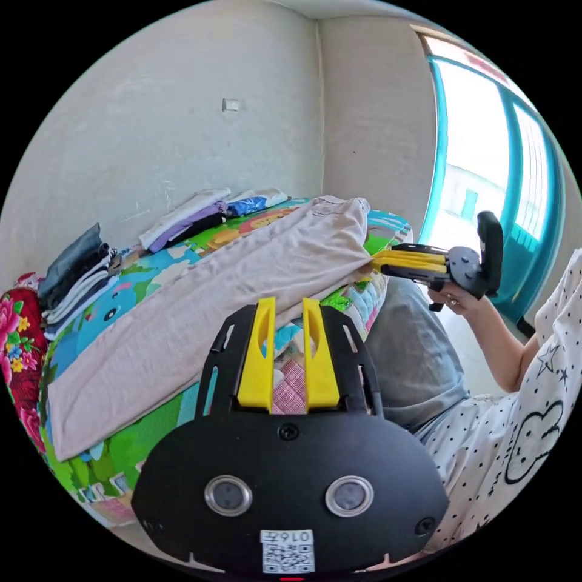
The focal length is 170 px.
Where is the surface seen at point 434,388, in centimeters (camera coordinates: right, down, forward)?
(31.3, 20.0, 26.8)

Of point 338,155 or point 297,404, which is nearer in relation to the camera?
point 297,404

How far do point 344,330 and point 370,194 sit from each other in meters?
1.954

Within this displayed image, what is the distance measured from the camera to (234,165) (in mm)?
993

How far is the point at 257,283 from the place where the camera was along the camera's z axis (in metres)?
0.356

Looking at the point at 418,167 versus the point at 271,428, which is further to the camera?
the point at 418,167

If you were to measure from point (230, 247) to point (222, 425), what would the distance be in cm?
50.8

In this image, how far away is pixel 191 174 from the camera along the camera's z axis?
818 mm

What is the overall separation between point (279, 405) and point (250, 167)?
1.483 m

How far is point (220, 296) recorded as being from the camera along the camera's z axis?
0.338 meters

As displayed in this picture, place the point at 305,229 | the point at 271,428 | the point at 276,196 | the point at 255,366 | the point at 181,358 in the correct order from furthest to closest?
the point at 276,196
the point at 305,229
the point at 181,358
the point at 255,366
the point at 271,428

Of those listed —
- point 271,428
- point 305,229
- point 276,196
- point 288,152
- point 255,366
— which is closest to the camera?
point 271,428

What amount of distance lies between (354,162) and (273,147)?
0.889 metres

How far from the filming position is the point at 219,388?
0.063 meters

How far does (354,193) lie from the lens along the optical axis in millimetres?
1618

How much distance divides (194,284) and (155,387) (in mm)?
251

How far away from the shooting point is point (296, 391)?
243mm

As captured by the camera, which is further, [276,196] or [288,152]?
[288,152]

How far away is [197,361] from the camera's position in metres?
0.237

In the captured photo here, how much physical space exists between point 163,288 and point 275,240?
1.119 ft

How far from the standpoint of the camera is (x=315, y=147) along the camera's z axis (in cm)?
141.4

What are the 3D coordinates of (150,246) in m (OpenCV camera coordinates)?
(-0.628, -0.224, 0.578)

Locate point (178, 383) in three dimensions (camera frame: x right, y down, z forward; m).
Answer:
(-0.175, 0.131, 0.207)
